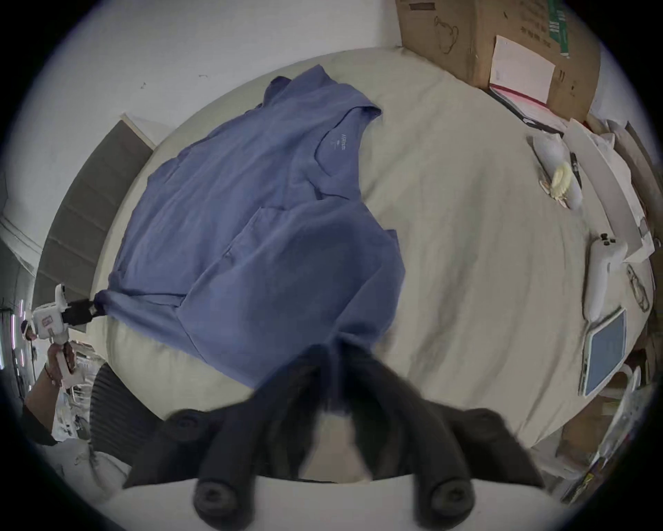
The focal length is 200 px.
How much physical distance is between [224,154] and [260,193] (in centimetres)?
15.7

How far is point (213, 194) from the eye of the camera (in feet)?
0.74

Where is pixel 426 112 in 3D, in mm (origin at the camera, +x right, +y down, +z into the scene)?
(140, -224, 207)

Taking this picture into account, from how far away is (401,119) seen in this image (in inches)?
8.24

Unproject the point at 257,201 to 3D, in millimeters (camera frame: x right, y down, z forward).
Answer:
(-81, -70, 199)

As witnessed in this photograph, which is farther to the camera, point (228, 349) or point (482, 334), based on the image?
point (228, 349)

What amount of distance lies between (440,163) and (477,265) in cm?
11.6

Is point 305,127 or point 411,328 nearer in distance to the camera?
point 411,328

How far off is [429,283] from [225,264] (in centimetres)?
18.2

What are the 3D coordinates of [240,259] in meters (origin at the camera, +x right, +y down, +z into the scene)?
(-0.086, -0.006, 0.172)

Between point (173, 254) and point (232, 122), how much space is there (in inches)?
12.72

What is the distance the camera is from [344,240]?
0.499 ft

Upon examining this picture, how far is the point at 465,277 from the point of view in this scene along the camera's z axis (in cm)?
12.9

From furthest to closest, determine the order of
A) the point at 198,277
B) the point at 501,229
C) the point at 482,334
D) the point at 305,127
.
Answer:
the point at 305,127 → the point at 198,277 → the point at 501,229 → the point at 482,334

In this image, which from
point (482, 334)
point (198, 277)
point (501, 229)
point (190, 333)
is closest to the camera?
point (482, 334)

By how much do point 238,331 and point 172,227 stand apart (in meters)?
0.21

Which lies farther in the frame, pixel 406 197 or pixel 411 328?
pixel 406 197

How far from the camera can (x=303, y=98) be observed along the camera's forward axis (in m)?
0.28

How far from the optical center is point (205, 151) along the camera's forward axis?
11.58 inches

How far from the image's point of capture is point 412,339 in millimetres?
126

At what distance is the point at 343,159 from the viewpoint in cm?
19.1

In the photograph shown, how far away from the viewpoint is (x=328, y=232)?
0.505ft

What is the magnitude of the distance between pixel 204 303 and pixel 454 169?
287mm
